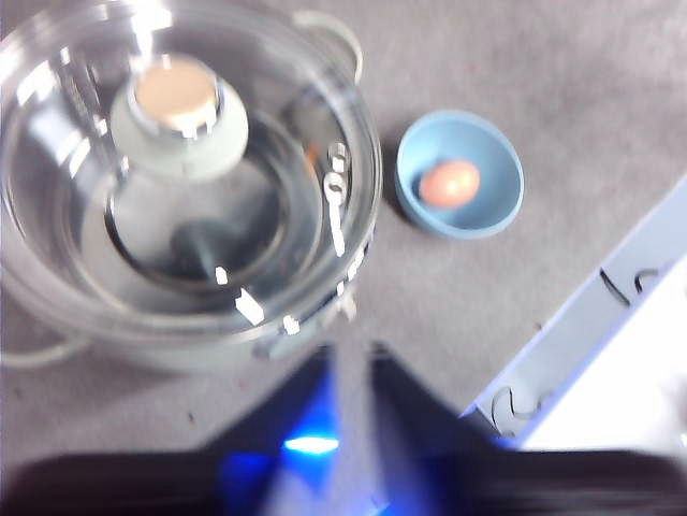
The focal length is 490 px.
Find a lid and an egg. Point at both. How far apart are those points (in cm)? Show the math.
Lid: pixel (191, 182), depth ≈ 26.3 cm
Egg: pixel (449, 185), depth ≈ 43.1 cm
Gap in the image plane ≈ 17.4 cm
Depth gap = 43.1 - 26.3 = 16.8 cm
Straight-line distance = √(gap in the image plane² + depth gap²) = √(17.4² + 16.8²) = 24.2 cm
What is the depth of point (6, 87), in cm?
28.6
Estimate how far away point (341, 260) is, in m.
0.297
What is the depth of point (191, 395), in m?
0.381
